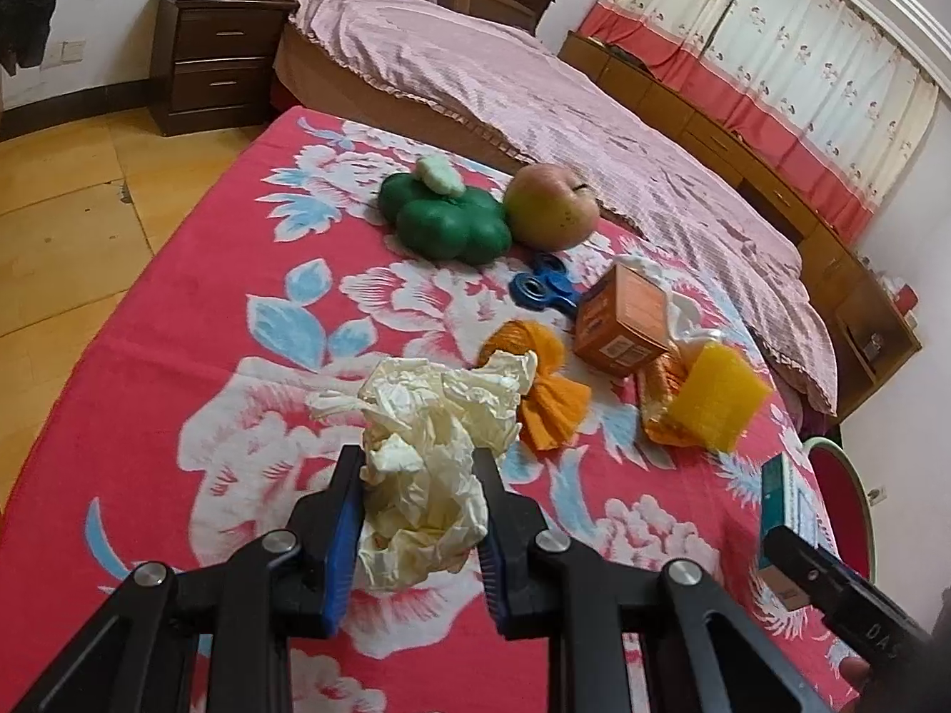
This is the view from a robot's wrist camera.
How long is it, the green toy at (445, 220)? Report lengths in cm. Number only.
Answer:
8.9
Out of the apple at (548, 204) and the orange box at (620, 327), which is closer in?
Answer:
orange box
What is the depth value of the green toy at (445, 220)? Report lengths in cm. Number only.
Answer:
26.3
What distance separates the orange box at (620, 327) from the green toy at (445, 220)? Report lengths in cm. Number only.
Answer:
12.2
